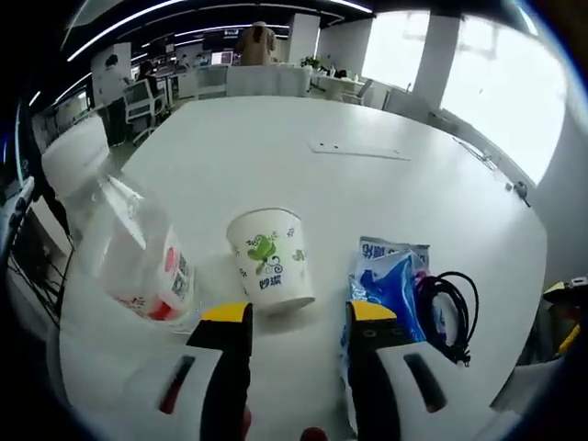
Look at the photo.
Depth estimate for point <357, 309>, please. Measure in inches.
Around 3.5 inches
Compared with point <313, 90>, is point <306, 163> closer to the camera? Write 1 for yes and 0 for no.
1
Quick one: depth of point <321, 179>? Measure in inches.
Around 12.8 inches
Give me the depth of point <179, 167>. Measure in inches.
Around 12.1 inches
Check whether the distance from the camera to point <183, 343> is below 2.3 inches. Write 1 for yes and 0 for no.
0
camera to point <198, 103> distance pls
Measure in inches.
Around 26.3 inches
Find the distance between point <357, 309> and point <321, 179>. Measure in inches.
Around 10.3 inches
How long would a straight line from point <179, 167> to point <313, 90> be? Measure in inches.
Around 222.1 inches
